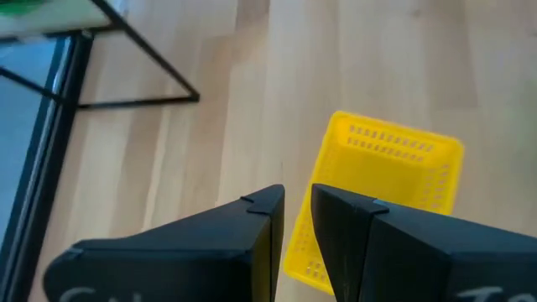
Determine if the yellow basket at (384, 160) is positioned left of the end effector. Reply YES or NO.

NO

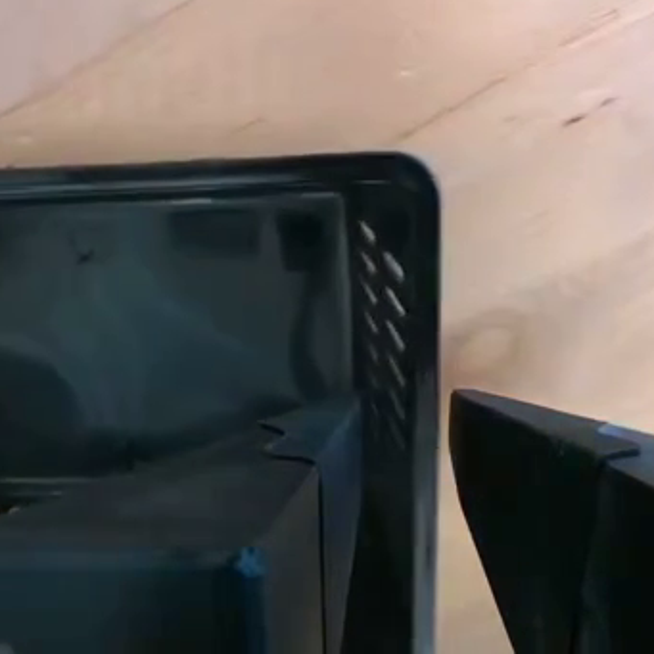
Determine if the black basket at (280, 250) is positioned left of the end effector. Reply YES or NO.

YES

